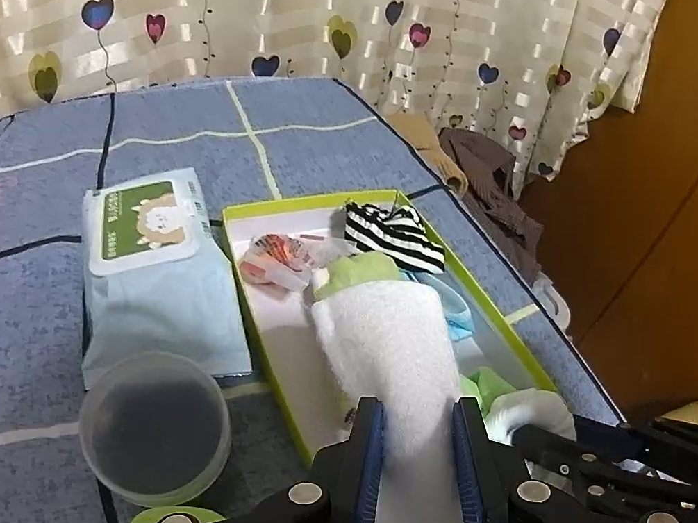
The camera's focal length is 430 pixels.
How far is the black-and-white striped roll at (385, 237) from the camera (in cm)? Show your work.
Real span ≈ 6.2 cm
Opposite edges: (345, 234), (432, 241)
Apparent span = √((432 - 345)² + (241 - 234)²) = 87 px
Depth = focal length × real span / apparent span = 430 × 6.2 / 87 = 30.6 cm
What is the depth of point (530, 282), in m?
0.865
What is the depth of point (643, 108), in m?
0.803
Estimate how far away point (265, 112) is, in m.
0.466
